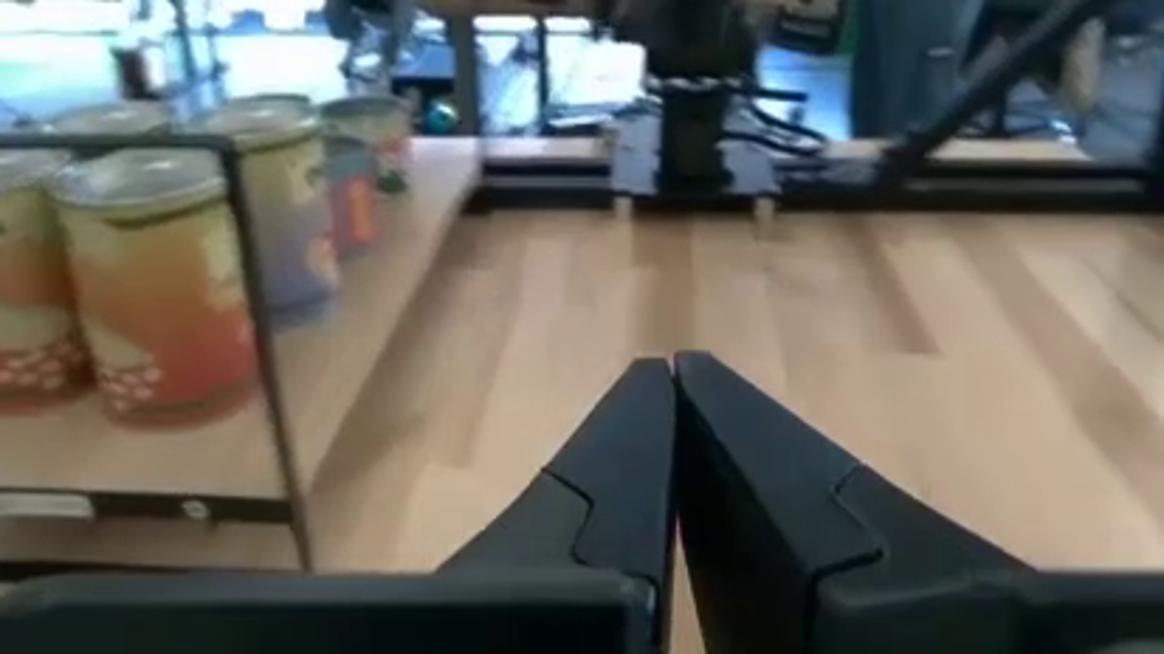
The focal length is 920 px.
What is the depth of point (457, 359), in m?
0.506
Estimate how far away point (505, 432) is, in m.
0.443
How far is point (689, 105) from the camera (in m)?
0.685
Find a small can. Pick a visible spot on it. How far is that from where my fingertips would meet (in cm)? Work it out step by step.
Where the fingertips would meet: pixel (668, 393), depth ≈ 11.0 cm
Small can: pixel (139, 198), depth ≈ 33.5 cm
Ahead = object depth - fingertip depth = 33.5 - 11.0 = 22.5 cm
Right of the fingertips ≈ -17.4 cm
Down from the fingertips ≈ -3.2 cm
Total distance = √(ahead² + right² + down²) = √(22.5² + (-17.4)² + (-3.2)²) = 28.6 cm
